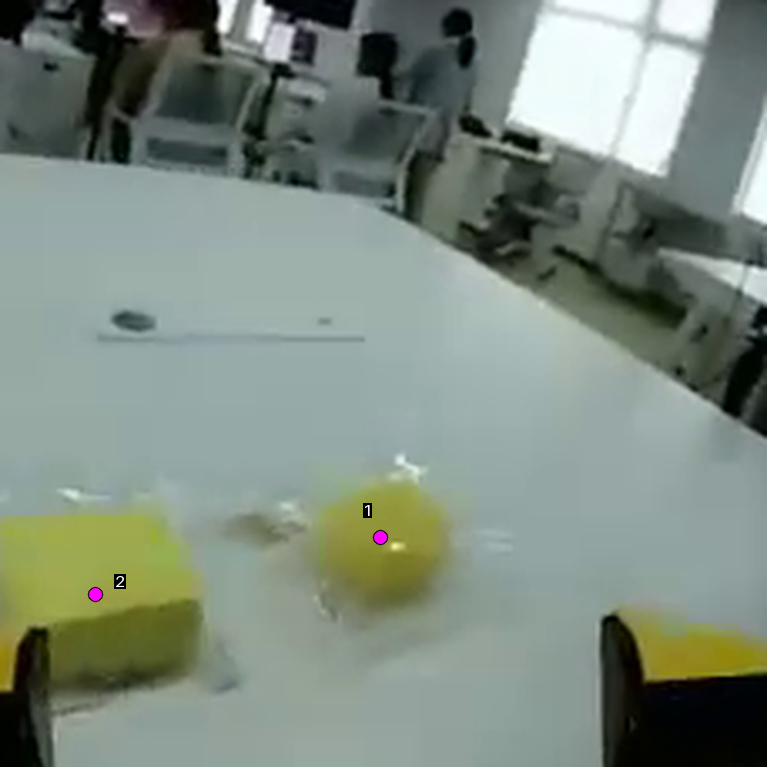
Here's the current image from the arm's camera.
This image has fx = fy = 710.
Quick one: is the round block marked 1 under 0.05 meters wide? No
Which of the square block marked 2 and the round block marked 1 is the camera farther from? The round block
